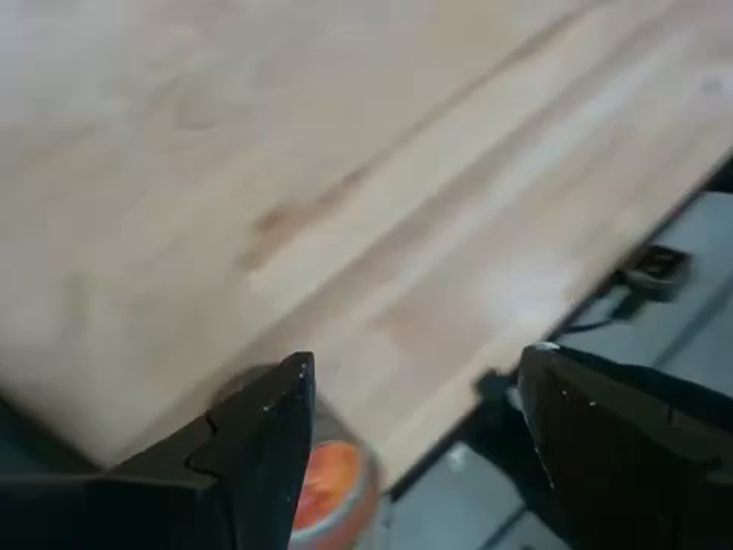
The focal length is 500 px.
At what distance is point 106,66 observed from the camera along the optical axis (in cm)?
22.6

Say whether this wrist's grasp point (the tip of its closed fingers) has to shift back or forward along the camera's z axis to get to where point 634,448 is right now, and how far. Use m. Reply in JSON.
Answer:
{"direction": "back", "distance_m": 0.042}

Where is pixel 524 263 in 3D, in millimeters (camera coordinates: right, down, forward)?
(129, -9, 404)

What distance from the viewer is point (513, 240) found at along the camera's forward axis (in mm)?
390

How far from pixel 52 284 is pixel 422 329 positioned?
236mm

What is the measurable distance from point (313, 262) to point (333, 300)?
31 millimetres

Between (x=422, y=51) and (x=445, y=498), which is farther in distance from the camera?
(x=445, y=498)

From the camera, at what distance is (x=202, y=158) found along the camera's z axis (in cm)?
25.8

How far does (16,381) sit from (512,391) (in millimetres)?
360

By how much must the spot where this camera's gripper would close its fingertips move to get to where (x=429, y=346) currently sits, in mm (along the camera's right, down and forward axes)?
(38, 34, 268)

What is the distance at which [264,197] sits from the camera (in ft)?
0.920

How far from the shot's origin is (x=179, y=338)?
10.95 inches

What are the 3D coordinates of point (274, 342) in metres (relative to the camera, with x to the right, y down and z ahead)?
(-0.058, 0.042, 0.309)

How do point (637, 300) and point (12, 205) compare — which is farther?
point (637, 300)

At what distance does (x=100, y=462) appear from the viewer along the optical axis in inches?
10.80

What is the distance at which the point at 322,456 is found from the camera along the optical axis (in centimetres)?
25.7

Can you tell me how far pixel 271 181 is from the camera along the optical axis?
11.00 inches

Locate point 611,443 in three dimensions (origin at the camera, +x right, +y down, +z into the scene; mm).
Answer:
(36, 25, 73)

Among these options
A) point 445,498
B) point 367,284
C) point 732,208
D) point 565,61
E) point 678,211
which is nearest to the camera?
point 367,284

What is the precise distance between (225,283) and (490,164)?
0.204 m

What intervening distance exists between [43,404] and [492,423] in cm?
34.4

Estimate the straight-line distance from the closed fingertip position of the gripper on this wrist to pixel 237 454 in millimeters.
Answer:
54

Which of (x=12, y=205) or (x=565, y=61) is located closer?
(x=12, y=205)

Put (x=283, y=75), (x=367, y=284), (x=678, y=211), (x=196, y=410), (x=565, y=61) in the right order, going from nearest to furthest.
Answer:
(x=283, y=75) < (x=196, y=410) < (x=367, y=284) < (x=565, y=61) < (x=678, y=211)

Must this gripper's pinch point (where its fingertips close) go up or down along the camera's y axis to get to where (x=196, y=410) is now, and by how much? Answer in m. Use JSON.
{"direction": "down", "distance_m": 0.061}

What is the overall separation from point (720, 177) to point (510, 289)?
305 millimetres

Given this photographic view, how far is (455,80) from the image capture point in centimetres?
32.3
